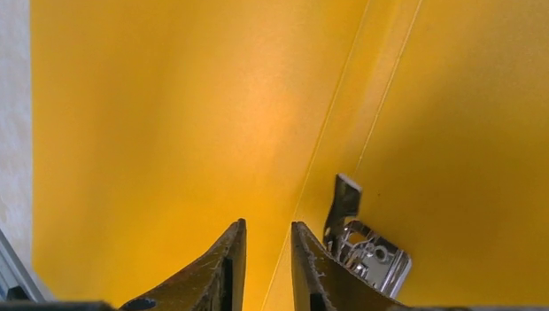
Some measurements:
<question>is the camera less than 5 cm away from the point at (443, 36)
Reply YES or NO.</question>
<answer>NO.</answer>
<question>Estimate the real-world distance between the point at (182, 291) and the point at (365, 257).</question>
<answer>About 8.7 cm.</answer>
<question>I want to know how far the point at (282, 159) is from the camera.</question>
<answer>About 17.0 cm.</answer>
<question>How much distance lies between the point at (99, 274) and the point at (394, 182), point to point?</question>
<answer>About 24.7 cm.</answer>
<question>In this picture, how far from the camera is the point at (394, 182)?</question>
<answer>About 14.1 cm.</answer>
